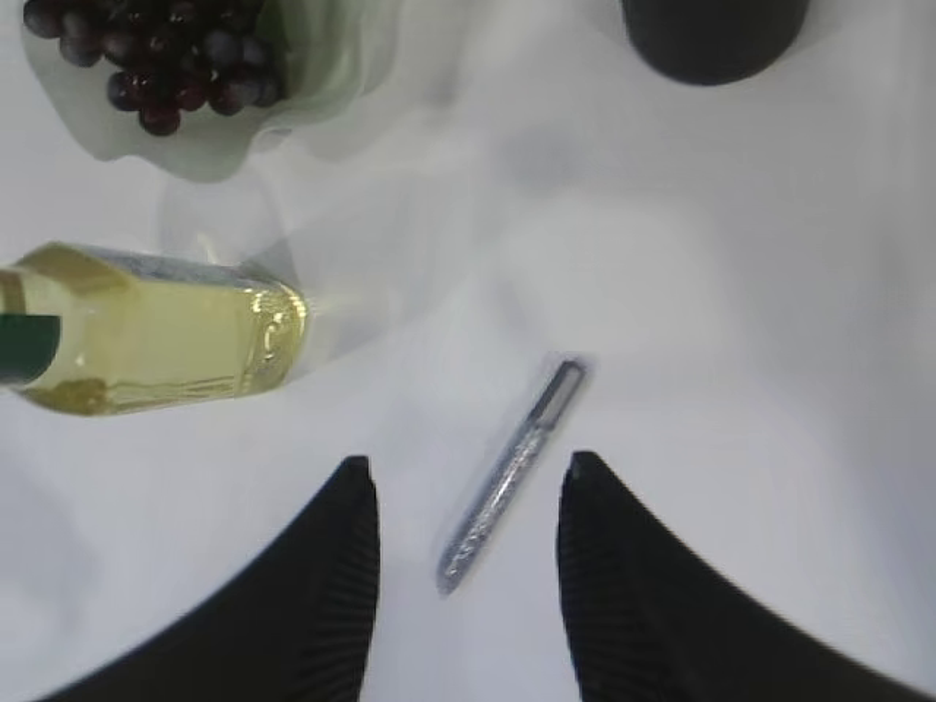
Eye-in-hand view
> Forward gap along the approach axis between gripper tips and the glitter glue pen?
17.8 cm
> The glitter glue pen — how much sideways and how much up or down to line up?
right: 2.6 cm / down: 13.2 cm
